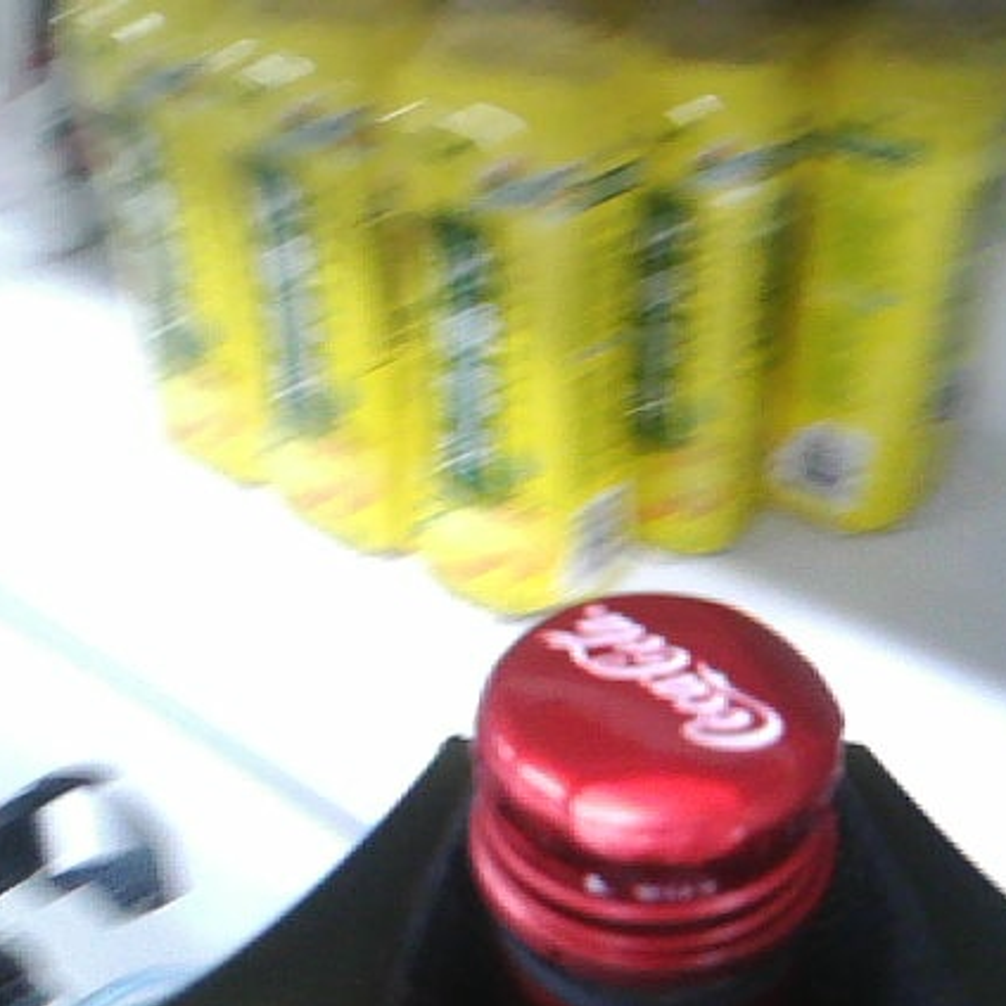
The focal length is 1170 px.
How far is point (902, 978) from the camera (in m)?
0.074
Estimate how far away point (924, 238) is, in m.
0.381
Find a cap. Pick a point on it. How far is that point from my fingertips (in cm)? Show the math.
Where the fingertips would meet: at (661, 824), depth ≈ 12.0 cm
Cap: at (656, 736), depth ≈ 8.3 cm
Forward = object depth - fingertip depth = 8.3 - 12.0 = -3.7 cm
Right of the fingertips ≈ 0.0 cm
Down from the fingertips ≈ -1.5 cm
Total distance = √(forward² + right² + down²) = √((-3.7)² + 0.0² + (-1.5)²) = 4.0 cm
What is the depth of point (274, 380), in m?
0.380
